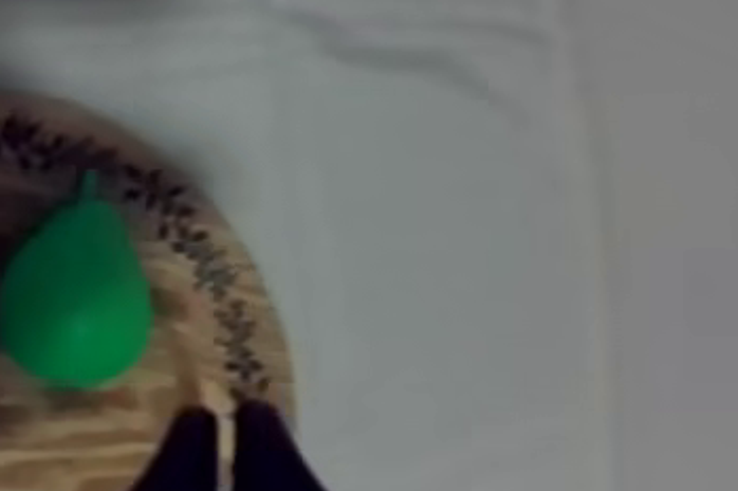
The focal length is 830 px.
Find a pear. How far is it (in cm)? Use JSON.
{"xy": [75, 314], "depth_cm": 30.8}
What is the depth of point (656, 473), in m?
0.478
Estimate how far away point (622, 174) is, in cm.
47.8
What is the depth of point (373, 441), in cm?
42.7
